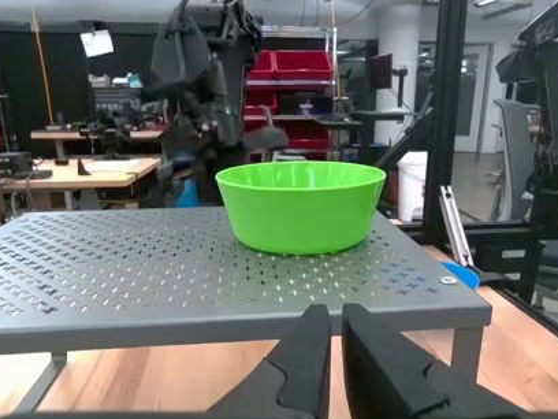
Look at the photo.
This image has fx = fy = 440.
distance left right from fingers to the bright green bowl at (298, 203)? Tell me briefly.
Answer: From here, 10 mm left.
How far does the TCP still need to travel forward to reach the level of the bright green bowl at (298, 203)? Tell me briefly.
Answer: 162 mm from the fingertips.
